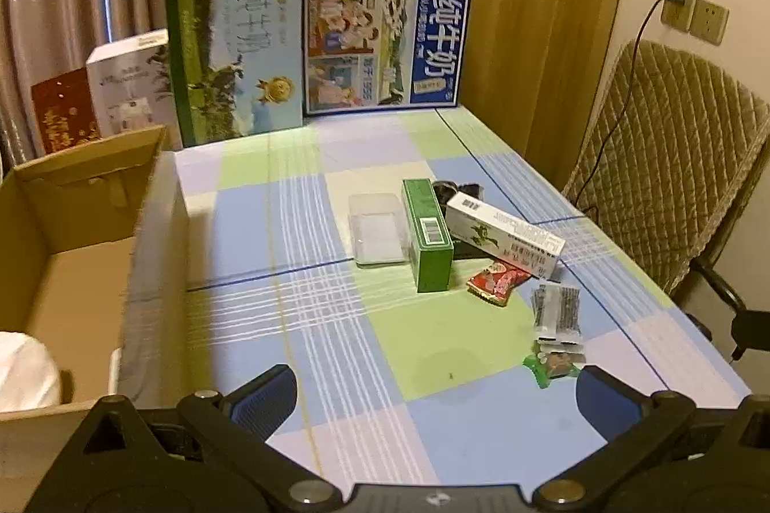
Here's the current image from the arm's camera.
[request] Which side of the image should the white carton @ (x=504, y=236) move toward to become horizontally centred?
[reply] left
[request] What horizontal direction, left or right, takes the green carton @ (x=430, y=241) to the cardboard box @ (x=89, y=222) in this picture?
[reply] left
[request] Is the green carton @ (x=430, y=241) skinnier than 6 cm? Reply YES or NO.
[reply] YES
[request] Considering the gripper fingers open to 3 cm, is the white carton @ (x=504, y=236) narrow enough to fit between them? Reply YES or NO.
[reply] NO
